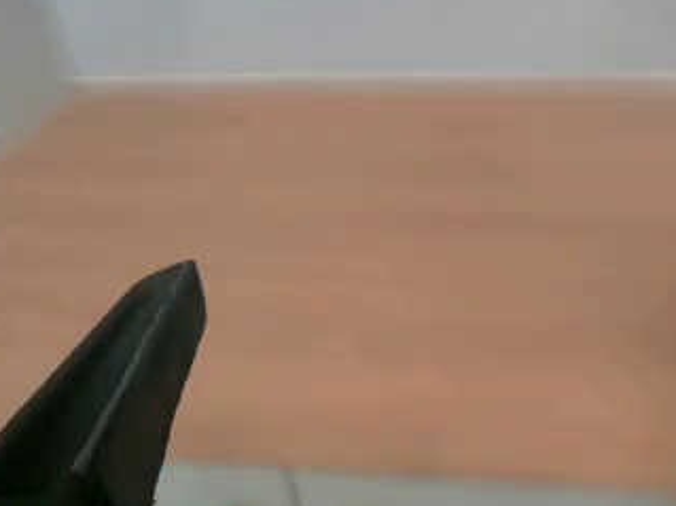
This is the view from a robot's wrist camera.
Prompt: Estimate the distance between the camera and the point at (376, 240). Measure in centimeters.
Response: 58.4 cm

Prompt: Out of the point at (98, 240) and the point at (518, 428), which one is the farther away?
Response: the point at (98, 240)

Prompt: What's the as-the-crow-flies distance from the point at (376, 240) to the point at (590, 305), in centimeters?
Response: 18.7 cm

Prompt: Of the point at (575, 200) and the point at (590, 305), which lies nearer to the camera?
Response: the point at (590, 305)

